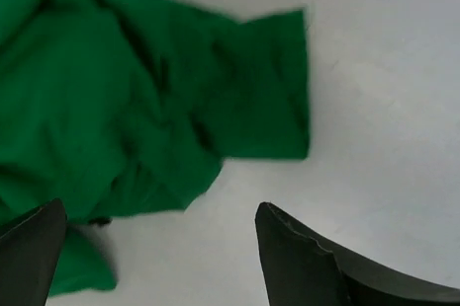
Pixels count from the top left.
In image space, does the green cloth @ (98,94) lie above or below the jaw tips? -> above
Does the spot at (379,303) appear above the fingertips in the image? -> no
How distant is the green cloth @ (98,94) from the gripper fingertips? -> 4.0 in
